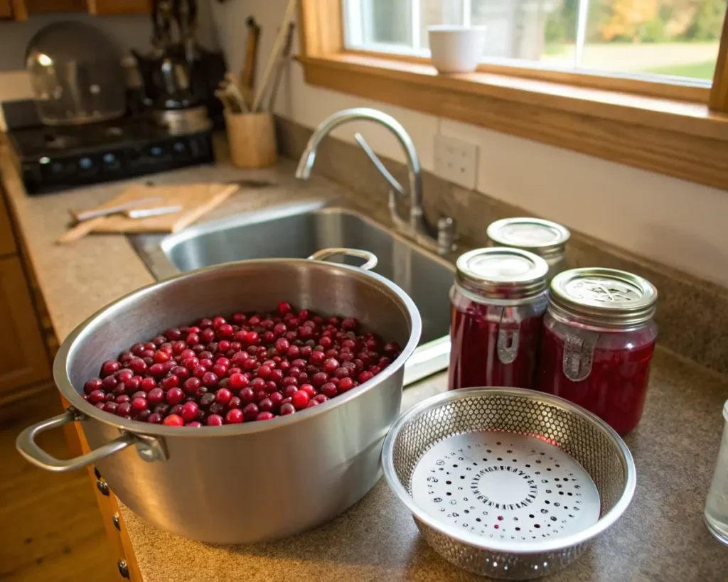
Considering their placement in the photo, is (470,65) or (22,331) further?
(22,331)

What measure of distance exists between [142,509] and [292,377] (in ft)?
0.68

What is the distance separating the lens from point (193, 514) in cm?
57

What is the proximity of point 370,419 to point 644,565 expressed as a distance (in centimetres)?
29

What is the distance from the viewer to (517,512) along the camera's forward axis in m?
0.61

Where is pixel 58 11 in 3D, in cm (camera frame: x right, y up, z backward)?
(-101, 93, -204)

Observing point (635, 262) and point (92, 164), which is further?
point (92, 164)

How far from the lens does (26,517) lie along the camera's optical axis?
5.88 feet

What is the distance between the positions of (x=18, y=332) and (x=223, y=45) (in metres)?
1.22

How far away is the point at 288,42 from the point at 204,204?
0.59 meters

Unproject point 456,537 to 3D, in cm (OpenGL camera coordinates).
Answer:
(8, -21, -53)

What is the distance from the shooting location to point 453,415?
0.72 meters

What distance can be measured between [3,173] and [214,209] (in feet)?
2.54

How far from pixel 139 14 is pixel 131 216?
120cm

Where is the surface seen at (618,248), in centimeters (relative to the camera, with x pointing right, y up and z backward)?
(39, 7, -94)

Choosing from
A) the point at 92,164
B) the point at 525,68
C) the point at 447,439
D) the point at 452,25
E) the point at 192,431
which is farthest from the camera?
the point at 92,164

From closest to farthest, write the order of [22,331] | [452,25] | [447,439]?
1. [447,439]
2. [452,25]
3. [22,331]

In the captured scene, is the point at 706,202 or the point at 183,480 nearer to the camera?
the point at 183,480

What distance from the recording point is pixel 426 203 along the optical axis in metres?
1.37

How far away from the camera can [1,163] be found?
1886 millimetres

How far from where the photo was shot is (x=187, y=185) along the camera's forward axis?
1672 mm

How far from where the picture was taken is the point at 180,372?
0.73 m

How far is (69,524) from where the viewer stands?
1766mm
